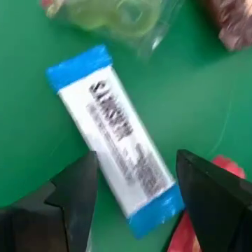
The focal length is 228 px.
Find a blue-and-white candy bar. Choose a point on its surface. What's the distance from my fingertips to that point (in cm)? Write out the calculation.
Where the fingertips would meet: pixel (135, 164), depth ≈ 10.9 cm
Blue-and-white candy bar: pixel (115, 136), depth ≈ 11.2 cm
Forward = object depth - fingertip depth = 11.2 - 10.9 = 0.3 cm
Right of the fingertips ≈ -1.0 cm
Down from the fingertips ≈ -1.3 cm
Straight-line distance = sqrt(forward^2 + right^2 + down^2) = sqrt(0.3^2 + (-1.0)^2 + (-1.3)^2) = 1.7 cm
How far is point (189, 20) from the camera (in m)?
0.134
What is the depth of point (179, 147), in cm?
12.6
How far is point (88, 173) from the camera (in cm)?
8.5
